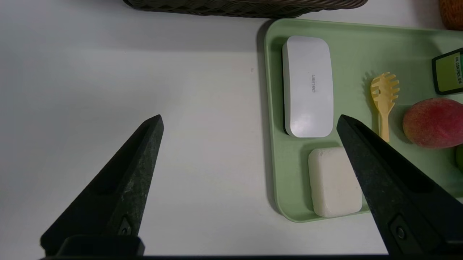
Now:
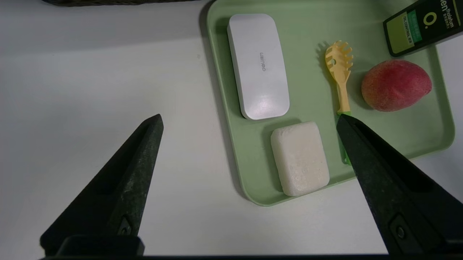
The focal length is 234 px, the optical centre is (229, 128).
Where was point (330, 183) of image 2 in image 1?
[361, 210]
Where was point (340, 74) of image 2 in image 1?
[384, 105]
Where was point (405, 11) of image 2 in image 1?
[458, 52]
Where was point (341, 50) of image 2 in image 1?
[388, 82]
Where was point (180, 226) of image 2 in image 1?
[212, 228]
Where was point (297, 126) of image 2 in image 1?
[337, 150]
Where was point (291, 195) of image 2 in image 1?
[321, 216]
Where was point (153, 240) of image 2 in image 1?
[186, 236]
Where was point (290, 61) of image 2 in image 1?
[336, 85]
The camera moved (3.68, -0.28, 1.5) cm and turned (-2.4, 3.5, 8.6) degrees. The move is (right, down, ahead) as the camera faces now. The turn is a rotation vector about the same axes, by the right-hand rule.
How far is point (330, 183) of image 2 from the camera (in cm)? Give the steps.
Same point in image 1: (361, 210)
Lens distortion: small
Without the rotation = (361, 210) rotated by (2.4, -3.5, -8.6) degrees = (351, 178)
Parallax in x = 351 - 330 = 21 px
Pixels from centre = 351 - 229 = 122 px
Depth = (focal length * move right - pixels from centre * move ahead) / parallax = (234 * 3.68 - 122 * 1.5) / 21 = (861.12 - 183) / 21 = 678.12 / 21 = 32.3 cm
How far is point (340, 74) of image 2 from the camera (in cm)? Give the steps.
Same point in image 1: (384, 105)
Lens distortion: small
Without the rotation = (384, 105) rotated by (2.4, -3.5, -8.6) degrees = (360, 75)
Parallax in x = 360 - 340 = 20 px
Pixels from centre = 360 - 229 = 131 px
Depth = (focal length * move right - pixels from centre * move ahead) / parallax = (234 * 3.68 - 131 * 1.5) / 20 = (861.12 - 196.5) / 20 = 664.62 / 20 = 33.2 cm
